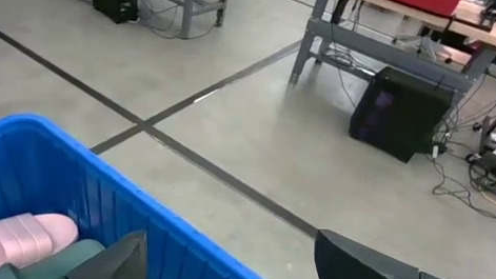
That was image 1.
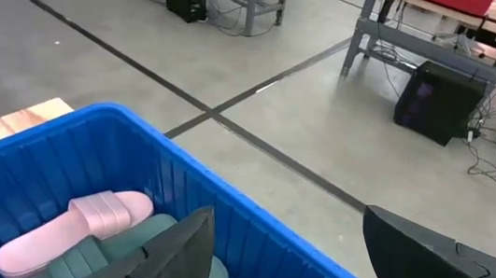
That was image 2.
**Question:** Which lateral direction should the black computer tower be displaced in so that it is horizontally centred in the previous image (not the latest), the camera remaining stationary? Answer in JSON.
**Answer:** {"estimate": "left"}

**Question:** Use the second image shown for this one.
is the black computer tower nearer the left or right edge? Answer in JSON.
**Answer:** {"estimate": "right"}

